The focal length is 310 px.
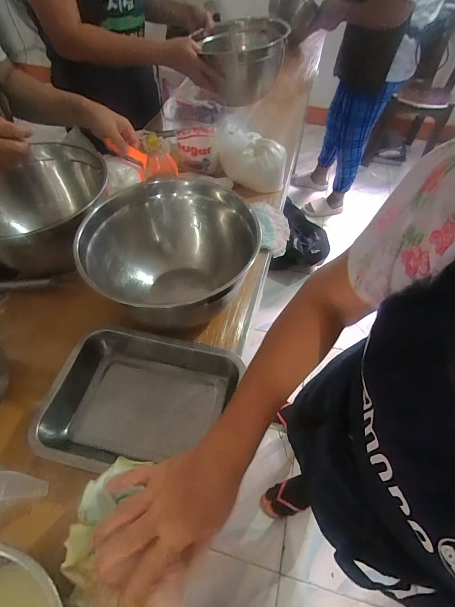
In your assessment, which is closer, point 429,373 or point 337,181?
point 429,373

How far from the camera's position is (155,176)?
2.088 ft

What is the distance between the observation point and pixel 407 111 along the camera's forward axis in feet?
6.52

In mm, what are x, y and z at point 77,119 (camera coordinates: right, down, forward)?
(-361, -443, 731)

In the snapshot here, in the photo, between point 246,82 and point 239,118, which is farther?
point 246,82

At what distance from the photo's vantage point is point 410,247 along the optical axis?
0.778 ft

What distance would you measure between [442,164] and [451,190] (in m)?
0.03

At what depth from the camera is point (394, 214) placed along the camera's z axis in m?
0.25

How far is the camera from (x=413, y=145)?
7.086 ft

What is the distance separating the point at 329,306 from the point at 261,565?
3.455ft

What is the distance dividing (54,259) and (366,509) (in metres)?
0.60

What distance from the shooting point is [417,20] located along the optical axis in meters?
0.99

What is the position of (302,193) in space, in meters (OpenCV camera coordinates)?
(0.484, -0.707, 1.951)

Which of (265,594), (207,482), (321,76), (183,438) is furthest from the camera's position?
(321,76)

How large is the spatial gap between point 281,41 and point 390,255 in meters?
0.71

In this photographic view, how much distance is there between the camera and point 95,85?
0.94 meters

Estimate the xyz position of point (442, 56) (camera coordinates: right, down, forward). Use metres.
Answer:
(1.158, -1.330, 1.617)

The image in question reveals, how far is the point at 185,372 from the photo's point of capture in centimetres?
47.9

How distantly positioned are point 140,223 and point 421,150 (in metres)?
2.45

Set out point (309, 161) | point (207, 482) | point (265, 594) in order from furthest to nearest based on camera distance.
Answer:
point (309, 161) → point (265, 594) → point (207, 482)

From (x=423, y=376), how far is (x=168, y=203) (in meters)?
0.47

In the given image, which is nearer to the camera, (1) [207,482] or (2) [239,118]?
(1) [207,482]

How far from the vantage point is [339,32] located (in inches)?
43.93
